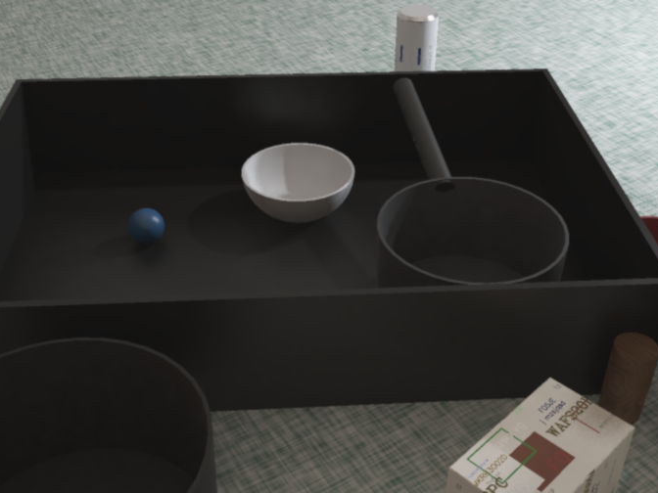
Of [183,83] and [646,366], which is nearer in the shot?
[646,366]

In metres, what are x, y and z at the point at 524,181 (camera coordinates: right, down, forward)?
(0.230, -0.077, 1.009)

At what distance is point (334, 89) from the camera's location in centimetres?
98.1

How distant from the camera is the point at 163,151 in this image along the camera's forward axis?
101.5 cm

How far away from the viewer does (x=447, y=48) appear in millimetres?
1335

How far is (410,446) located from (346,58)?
76.3cm

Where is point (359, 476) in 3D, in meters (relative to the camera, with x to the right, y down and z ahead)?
(0.024, 0.178, 0.662)

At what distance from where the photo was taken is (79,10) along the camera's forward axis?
1.462 meters

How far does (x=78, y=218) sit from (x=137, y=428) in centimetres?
35.2

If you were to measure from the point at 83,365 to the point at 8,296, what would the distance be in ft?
0.803

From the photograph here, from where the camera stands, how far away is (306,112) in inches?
39.20

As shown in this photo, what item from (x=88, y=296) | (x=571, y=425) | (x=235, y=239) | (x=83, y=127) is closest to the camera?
(x=571, y=425)

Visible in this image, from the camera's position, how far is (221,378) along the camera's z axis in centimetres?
69.5

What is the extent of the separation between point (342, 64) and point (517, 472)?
2.733 ft

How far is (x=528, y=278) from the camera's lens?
70.4cm

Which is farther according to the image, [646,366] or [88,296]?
[88,296]

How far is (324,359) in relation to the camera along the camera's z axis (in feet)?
2.263
